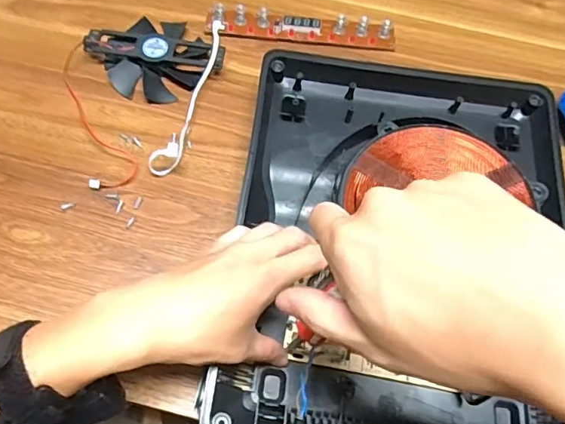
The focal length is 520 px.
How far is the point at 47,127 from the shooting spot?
499mm

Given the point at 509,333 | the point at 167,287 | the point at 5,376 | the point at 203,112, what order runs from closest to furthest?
the point at 509,333 < the point at 5,376 < the point at 167,287 < the point at 203,112

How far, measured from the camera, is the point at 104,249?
45.1cm

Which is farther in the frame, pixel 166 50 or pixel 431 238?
pixel 166 50

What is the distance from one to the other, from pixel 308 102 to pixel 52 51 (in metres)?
0.28

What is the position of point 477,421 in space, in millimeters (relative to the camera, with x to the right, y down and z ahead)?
(147, 158, 396)

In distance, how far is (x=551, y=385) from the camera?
16.7 centimetres

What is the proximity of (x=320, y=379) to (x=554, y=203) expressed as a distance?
249 mm

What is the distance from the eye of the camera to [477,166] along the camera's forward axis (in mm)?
445

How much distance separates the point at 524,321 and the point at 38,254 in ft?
1.31

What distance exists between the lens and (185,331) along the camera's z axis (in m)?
0.32

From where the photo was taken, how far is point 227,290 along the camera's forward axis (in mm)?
333

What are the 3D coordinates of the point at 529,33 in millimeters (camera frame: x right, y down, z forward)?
(286, -207, 603)

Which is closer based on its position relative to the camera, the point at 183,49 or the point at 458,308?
the point at 458,308

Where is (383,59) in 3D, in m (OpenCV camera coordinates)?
(0.110, -0.168, 0.566)

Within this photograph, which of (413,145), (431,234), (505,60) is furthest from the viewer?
(505,60)

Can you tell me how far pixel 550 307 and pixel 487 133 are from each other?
0.37 m

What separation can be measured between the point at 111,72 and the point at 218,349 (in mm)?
327

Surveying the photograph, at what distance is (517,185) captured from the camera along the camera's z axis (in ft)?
1.42

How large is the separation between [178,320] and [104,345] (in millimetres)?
45

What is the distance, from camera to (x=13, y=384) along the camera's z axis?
279mm

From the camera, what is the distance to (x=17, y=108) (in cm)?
51.0

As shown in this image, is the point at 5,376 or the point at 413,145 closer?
the point at 5,376
